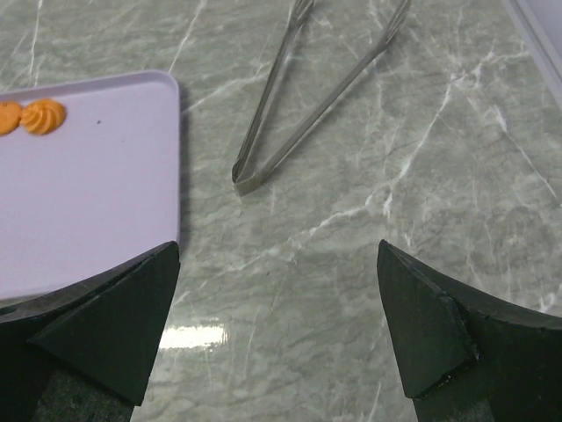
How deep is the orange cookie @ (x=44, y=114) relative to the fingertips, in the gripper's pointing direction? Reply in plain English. In the gripper's forward direction, the gap from the tips to the orange cookie @ (x=44, y=114) measures 0.200 metres.
